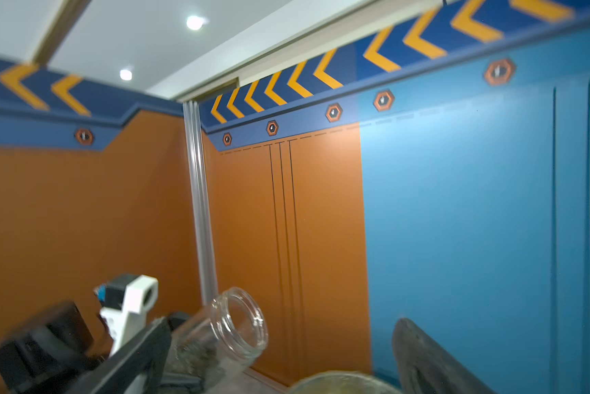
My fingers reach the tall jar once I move 3.2 in to the left, 7.2 in down and 3.8 in forward.
